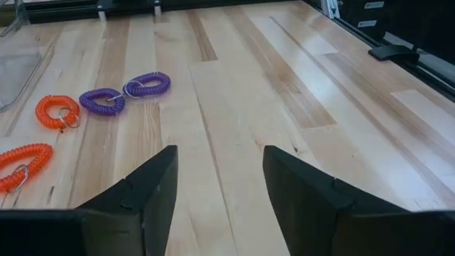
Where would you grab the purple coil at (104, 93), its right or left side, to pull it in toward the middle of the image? Right.
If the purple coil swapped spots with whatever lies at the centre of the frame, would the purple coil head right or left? Right.
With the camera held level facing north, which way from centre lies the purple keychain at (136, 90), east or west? West.
